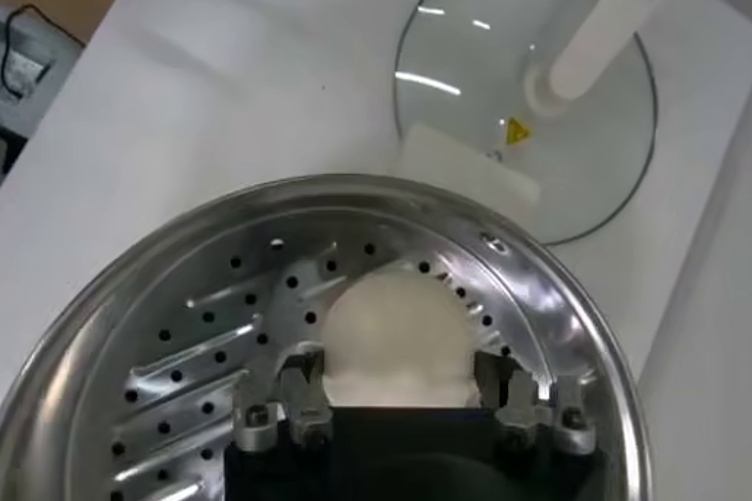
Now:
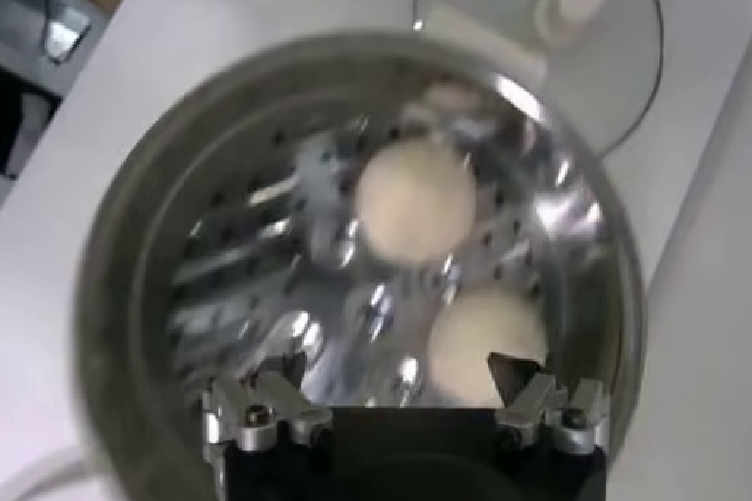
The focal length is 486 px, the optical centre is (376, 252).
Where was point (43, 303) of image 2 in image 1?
out of view
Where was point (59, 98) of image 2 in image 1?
[18, 142]
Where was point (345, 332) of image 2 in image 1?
hidden
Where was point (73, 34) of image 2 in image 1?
[38, 65]
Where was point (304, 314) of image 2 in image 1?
hidden
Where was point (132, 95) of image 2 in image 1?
[86, 177]
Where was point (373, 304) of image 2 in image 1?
hidden
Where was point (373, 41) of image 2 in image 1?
[353, 183]
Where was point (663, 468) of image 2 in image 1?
out of view
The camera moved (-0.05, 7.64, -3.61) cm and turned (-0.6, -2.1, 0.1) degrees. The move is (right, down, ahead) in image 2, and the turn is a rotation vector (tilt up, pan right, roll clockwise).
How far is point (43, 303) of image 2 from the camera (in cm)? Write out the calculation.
Match in image 1: out of view, so can't triangulate
Depth by eye: about 41.1 cm
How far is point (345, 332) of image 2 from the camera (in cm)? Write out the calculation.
Match in image 1: hidden, so can't triangulate
Depth by eye: about 31.4 cm
